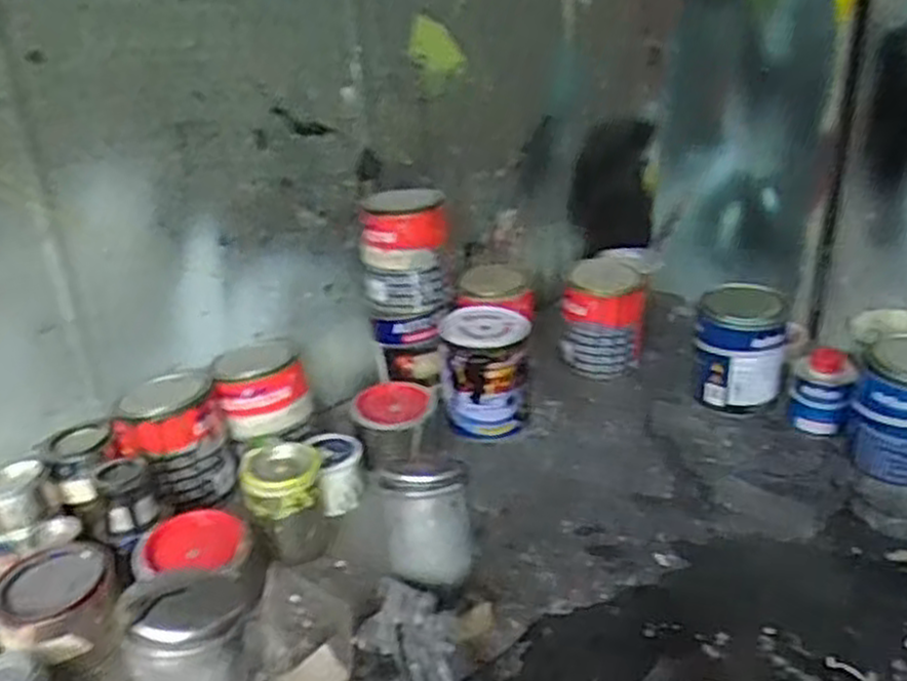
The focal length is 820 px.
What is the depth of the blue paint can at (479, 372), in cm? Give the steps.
Edge pixels: (485, 305), (485, 440)
True span ≈ 16.7 cm
Span in the image = 440 − 305 = 135 px
Depth = focal length × true span / span in the image = 820 × 16.7 / 135 = 101.4 cm
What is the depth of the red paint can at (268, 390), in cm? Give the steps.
Edge pixels: (249, 344), (278, 436)
True span ≈ 11.5 cm
Span in the image = √((278 − 249)² + (436 − 344)²) = 96 px
Depth = focal length × true span / span in the image = 820 × 11.5 / 96 = 98.2 cm
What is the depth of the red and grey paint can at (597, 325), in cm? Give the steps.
Edge pixels: (603, 255), (602, 379)
True span ≈ 17.1 cm
Span in the image = √((603 − 602)² + (379 − 255)²) = 124 px
Depth = focal length × true span / span in the image = 820 × 17.1 / 124 = 113.1 cm
